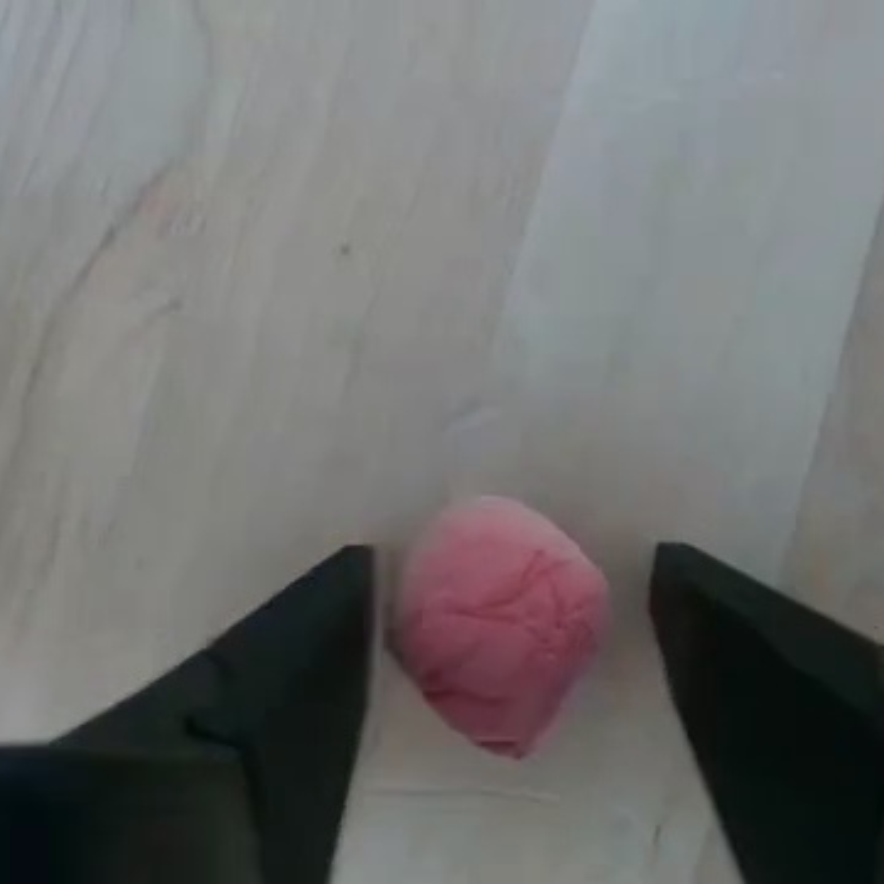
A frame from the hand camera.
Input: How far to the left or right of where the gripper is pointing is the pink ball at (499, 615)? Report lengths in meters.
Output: Left: 0.005 metres.
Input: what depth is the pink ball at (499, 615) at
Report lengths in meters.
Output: Approximately 0.084 metres.
